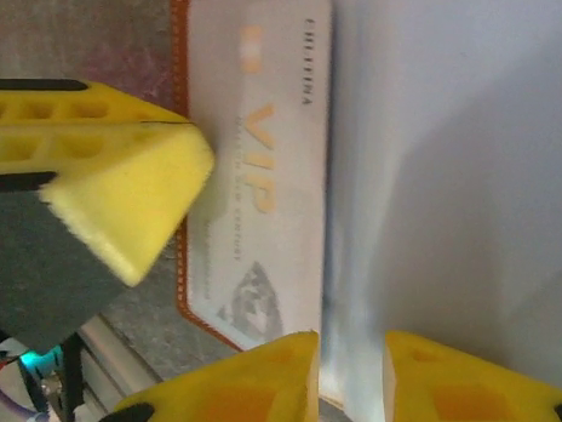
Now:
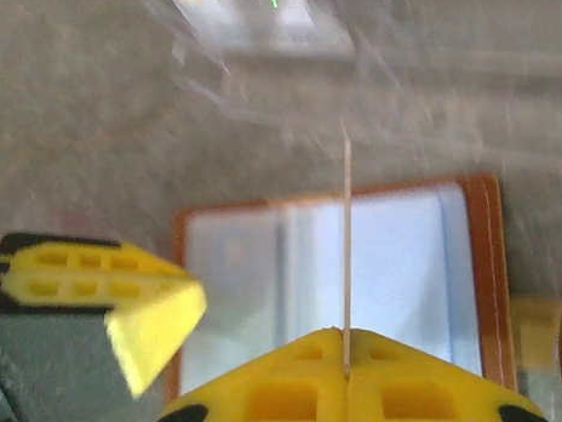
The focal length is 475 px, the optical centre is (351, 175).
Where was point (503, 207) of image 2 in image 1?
out of view
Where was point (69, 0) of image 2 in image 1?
out of view
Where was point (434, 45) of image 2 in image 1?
out of view
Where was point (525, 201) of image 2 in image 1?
out of view
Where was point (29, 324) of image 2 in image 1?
out of view
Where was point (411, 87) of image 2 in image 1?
out of view
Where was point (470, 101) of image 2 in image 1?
out of view
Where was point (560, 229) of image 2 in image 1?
out of view
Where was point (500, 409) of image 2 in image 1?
on the gripper
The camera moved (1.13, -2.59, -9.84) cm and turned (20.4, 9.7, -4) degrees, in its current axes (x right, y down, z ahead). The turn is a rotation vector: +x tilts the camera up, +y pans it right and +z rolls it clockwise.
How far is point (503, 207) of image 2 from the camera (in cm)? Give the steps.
Same point in image 1: out of view, so can't triangulate
Depth ≈ 16.0 cm
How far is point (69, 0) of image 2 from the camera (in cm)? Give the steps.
Same point in image 1: out of view, so can't triangulate
Depth ≈ 34.1 cm
